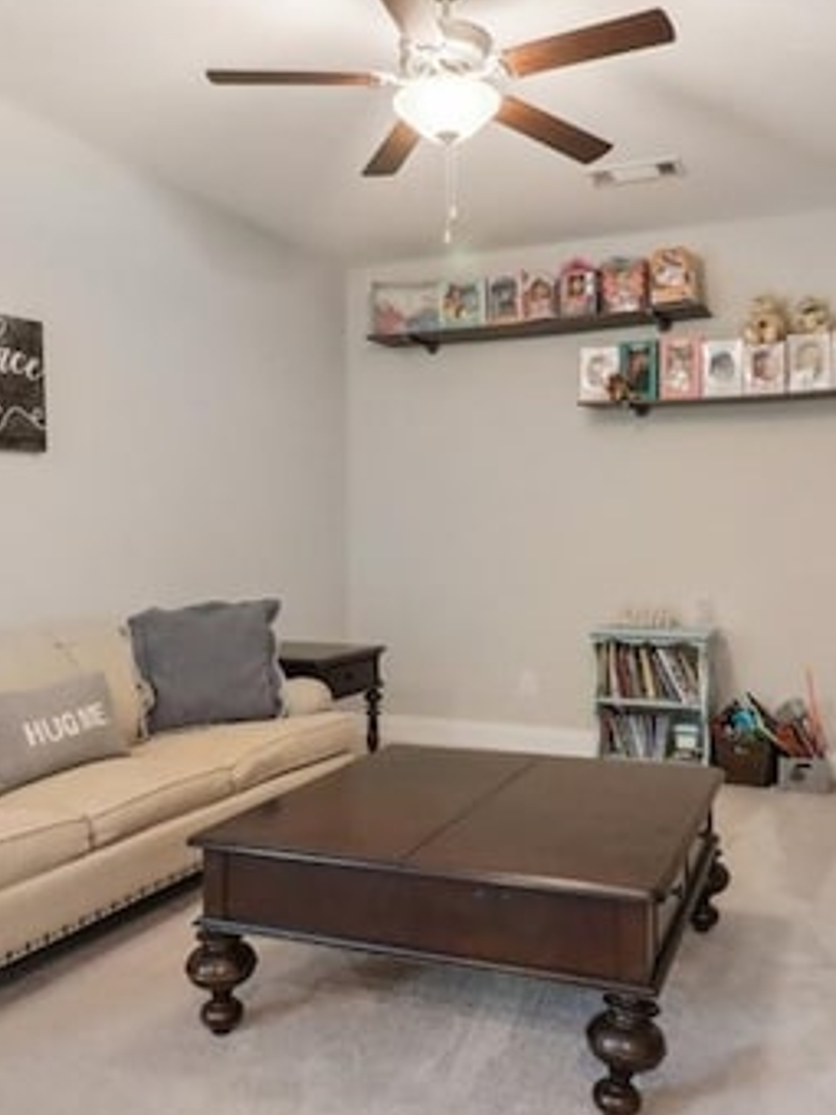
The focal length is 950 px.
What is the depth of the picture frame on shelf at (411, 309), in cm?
494.5
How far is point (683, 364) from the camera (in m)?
4.418
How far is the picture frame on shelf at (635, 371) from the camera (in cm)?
450.8
